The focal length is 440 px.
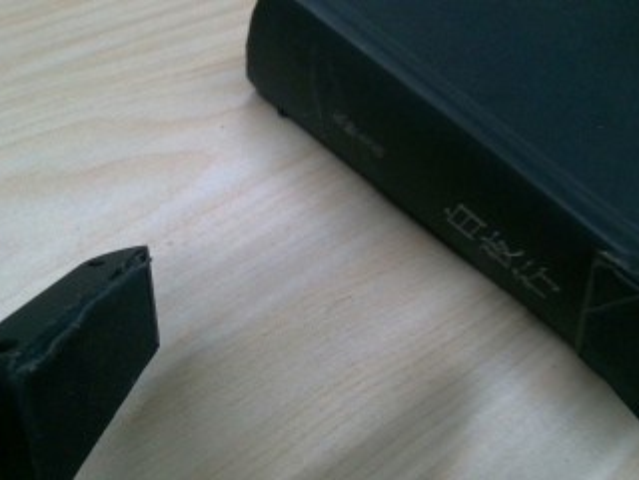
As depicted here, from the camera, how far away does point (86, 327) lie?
65mm

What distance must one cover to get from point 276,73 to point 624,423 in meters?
0.138

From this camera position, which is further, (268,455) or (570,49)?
(570,49)

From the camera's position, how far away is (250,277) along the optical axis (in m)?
0.118

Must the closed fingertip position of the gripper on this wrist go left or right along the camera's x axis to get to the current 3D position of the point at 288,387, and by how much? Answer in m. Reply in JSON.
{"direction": "left", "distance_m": 0.019}

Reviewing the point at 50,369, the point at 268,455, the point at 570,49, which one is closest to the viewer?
the point at 50,369

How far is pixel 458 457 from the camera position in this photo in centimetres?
10.6

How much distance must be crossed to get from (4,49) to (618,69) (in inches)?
7.42

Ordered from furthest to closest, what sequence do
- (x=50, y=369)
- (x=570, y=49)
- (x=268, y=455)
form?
1. (x=570, y=49)
2. (x=268, y=455)
3. (x=50, y=369)

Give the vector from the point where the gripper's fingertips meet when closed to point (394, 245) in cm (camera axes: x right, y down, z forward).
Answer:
(1.1, -0.6, 1.7)

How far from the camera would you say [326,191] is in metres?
0.135

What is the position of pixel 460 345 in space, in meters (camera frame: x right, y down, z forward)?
(0.039, 0.029, 0.119)

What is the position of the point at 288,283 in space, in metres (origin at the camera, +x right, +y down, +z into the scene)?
(-0.008, 0.012, 0.119)

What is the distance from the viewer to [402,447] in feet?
0.345

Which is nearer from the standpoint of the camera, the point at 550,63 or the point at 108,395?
the point at 108,395

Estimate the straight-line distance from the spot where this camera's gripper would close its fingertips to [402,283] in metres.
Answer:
0.018

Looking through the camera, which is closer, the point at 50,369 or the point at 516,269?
the point at 50,369

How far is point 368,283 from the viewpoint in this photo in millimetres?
123

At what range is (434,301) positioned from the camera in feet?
0.407

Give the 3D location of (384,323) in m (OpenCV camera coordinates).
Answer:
(0.018, 0.023, 0.119)

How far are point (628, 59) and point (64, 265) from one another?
0.169 m

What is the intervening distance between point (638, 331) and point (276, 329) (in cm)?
7.8

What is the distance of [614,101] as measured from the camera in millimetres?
116

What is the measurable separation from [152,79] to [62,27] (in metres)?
0.037

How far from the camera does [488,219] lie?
0.361 ft

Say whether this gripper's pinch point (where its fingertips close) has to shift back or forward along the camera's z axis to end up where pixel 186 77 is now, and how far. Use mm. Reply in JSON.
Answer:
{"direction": "forward", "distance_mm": 33}
